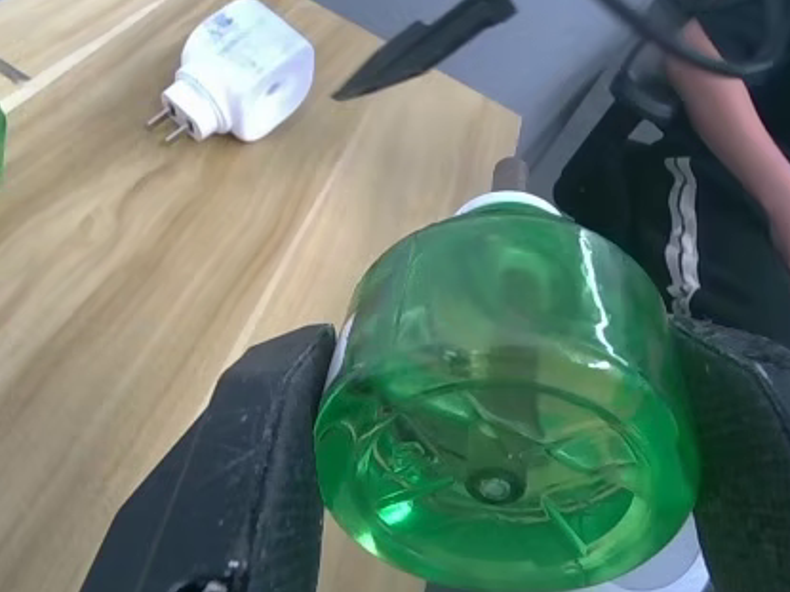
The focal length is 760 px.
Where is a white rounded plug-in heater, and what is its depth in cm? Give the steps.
Location: (244, 69)
Edges: (191, 136), (285, 19)
Apparent size = sqrt((285 - 191)^2 + (136 - 19)^2) = 150 px
Actual size: about 8.1 cm
Depth = focal length * actual size / apparent size = 760 * 8.1 / 150 = 41.0 cm
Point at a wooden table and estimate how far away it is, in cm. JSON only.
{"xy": [79, 322], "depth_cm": 29.0}
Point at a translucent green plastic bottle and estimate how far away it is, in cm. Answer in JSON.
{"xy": [499, 408], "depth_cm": 8.1}
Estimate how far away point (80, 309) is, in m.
0.29
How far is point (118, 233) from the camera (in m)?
0.33
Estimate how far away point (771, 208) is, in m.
0.91
